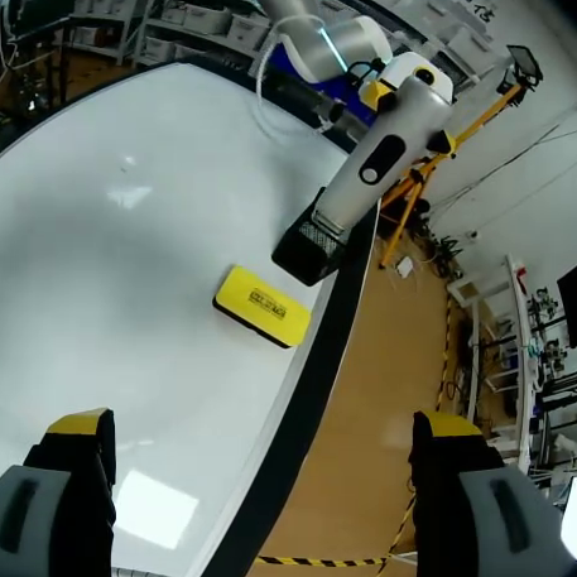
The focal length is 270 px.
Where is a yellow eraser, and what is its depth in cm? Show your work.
Location: (248, 299)
Edge pixels: (223, 284), (304, 333)
Apparent span = √((304 − 223)² + (333 − 284)²) = 95 px
True span ≈ 10.8 cm
Depth = focal length × true span ÷ apparent span = 270 × 10.8 ÷ 95 = 30.7 cm
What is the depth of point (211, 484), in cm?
22.6
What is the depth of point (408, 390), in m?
1.46
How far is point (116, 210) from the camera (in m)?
0.29
